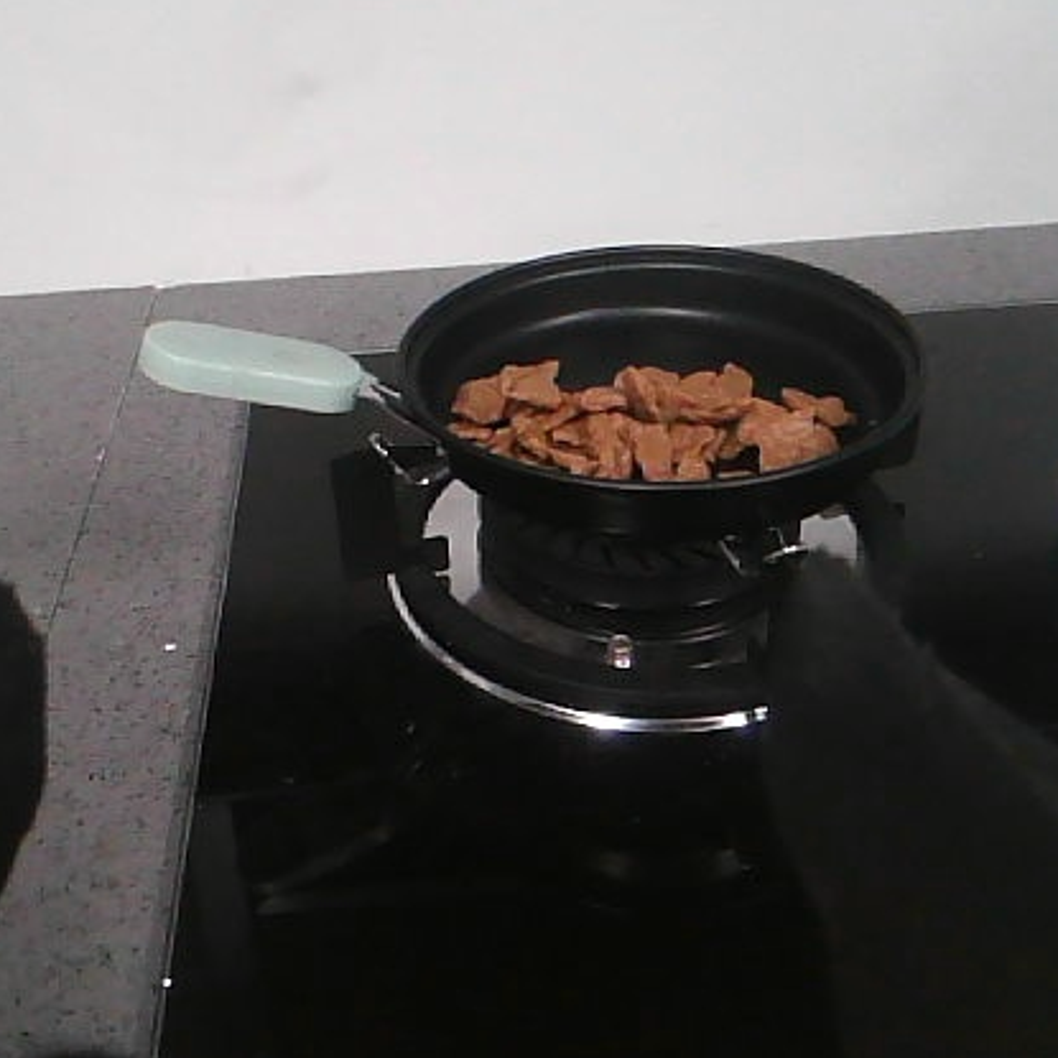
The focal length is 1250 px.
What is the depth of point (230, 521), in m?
0.491
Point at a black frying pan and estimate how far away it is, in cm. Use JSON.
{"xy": [676, 307], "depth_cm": 47.1}
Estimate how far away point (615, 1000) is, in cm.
30.1
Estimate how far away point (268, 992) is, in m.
0.309
